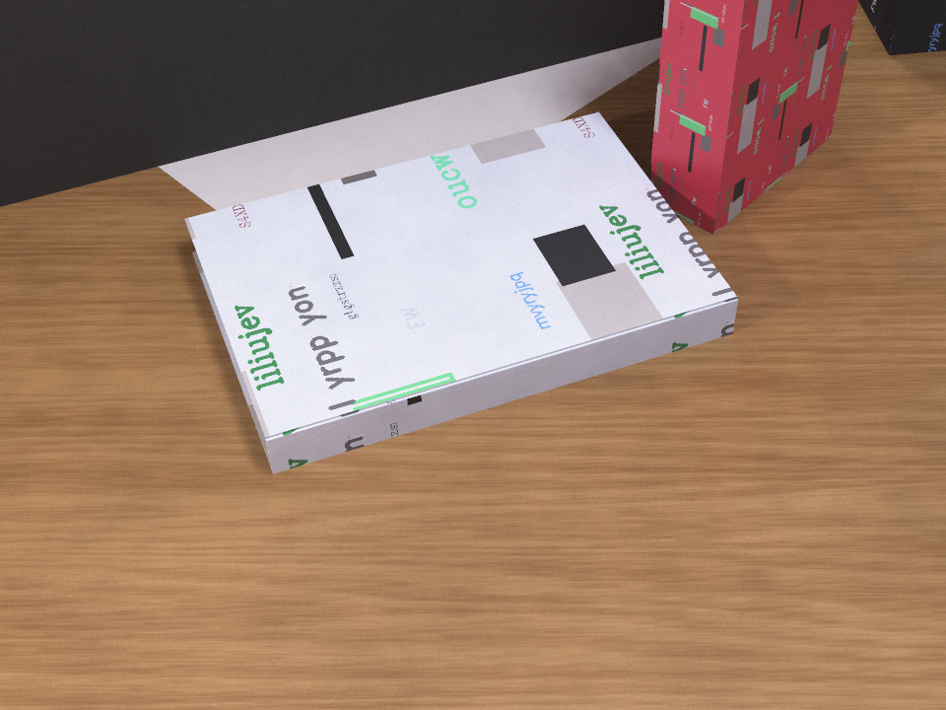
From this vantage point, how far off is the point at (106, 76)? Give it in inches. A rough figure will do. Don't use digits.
twenty-four inches
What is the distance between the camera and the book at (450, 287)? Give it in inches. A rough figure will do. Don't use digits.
twenty-two inches
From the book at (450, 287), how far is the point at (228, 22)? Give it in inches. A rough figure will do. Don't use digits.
six inches
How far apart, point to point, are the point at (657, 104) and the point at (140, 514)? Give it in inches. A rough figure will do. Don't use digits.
ten inches
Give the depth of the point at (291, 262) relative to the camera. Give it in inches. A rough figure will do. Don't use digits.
twenty-two inches
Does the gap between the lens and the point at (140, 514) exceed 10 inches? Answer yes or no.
yes
